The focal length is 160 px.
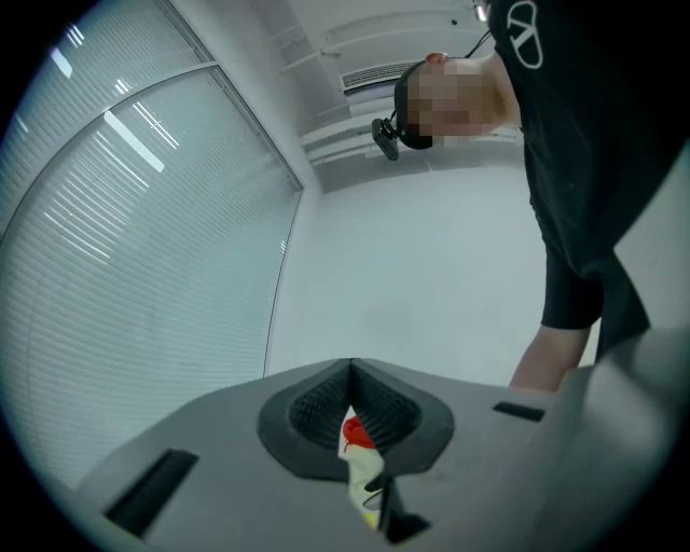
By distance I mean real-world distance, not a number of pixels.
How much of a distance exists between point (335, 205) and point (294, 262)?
0.73 meters

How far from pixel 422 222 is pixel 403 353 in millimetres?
871

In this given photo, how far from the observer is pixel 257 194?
0.81 metres

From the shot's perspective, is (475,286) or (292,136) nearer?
(475,286)

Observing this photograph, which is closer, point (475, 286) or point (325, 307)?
point (475, 286)

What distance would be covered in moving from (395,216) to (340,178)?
2.877ft

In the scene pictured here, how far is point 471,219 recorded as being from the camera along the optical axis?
938mm

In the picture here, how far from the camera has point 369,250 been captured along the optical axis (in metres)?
1.12

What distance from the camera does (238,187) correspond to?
687mm

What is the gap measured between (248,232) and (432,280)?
1052 millimetres

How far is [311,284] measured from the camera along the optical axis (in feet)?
3.86

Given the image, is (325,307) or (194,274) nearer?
(194,274)

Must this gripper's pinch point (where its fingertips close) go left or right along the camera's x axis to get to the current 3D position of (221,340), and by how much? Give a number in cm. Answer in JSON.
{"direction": "left", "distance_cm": 51.6}

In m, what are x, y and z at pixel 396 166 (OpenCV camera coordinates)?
(0.513, -1.112, 1.410)

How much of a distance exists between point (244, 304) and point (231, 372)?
0.31m

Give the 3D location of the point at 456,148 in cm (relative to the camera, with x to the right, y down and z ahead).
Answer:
(119.9, -139.0, 126.8)

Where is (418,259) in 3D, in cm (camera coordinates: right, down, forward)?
(46.5, -11.2, 97.0)

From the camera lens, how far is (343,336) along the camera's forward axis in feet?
3.08

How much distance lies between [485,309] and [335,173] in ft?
6.25

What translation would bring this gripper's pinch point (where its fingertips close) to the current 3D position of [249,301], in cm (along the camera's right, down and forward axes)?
(-47.1, 6.5, 60.8)

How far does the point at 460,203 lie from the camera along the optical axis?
1014 mm

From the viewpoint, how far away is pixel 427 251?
96.8 centimetres

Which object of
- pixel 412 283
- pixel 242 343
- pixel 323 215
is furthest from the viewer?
pixel 323 215

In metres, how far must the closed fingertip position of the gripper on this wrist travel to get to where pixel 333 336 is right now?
0.91

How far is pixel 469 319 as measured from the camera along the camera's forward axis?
73.3 centimetres

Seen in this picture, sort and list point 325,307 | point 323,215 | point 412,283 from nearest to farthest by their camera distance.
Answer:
point 412,283 < point 325,307 < point 323,215

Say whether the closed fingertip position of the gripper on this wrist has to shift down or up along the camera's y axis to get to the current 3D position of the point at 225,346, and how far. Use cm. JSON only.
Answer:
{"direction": "down", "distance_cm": 23.9}
